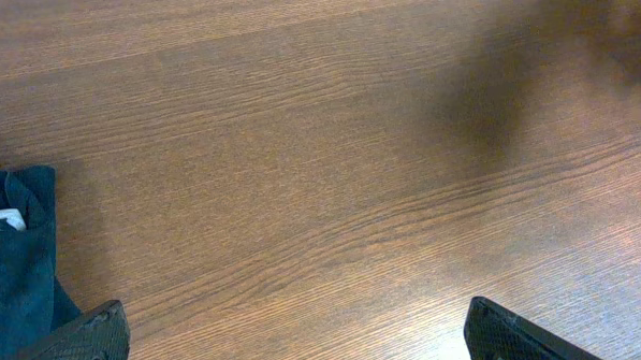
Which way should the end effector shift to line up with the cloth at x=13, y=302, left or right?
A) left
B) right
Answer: A
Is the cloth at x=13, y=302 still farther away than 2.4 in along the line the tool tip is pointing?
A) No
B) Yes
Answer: B
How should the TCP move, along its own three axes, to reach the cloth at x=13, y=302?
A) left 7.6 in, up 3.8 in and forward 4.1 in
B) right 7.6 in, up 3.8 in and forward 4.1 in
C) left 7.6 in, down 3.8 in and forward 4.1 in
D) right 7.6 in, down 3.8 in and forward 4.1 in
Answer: C
